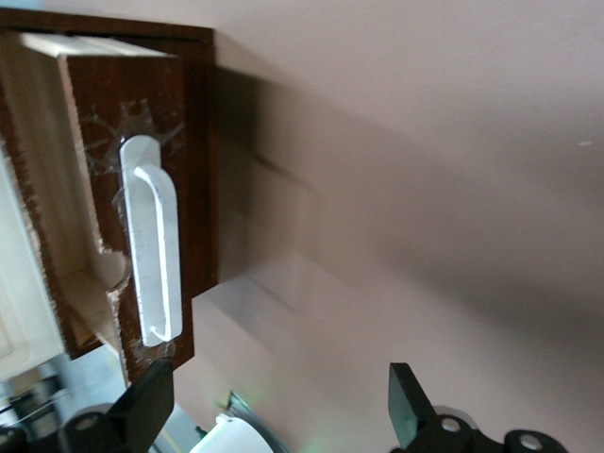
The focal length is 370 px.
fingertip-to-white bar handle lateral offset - left by 0.112 m
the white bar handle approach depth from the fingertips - 0.140 m
